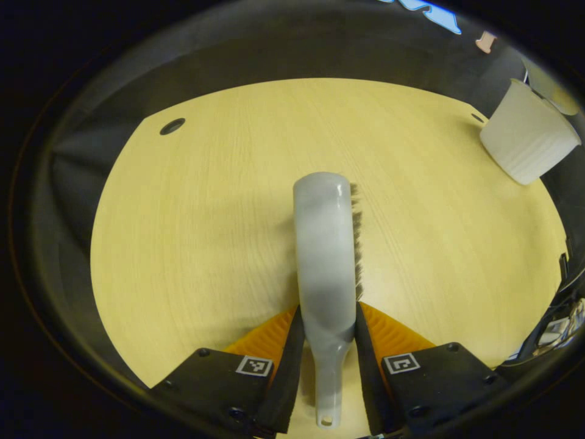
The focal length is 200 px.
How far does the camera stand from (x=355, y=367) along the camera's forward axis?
4.27 inches

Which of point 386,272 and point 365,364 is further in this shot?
point 386,272

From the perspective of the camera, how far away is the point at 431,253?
0.535 feet

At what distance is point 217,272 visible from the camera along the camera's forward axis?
164mm

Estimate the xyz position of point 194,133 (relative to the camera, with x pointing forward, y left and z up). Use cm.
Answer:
(24.2, 15.3, 14.4)

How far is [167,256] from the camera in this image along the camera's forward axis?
0.171m

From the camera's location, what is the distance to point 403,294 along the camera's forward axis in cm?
14.8

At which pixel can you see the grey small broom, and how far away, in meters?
(325, 256), 0.104 meters

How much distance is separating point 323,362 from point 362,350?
43 mm

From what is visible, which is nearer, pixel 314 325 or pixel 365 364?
pixel 365 364

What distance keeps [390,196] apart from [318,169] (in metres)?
0.087

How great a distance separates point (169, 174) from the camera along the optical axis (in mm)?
213

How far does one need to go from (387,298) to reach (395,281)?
0.019m

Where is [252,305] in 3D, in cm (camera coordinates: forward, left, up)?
(15.1, 3.7, -8.3)

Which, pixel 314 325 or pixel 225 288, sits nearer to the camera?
pixel 314 325

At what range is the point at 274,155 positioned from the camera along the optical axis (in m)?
0.217

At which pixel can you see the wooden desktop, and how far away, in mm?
(210, 219), 186 mm

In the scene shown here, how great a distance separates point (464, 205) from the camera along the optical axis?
0.615ft

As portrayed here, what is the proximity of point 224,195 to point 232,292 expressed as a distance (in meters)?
0.110
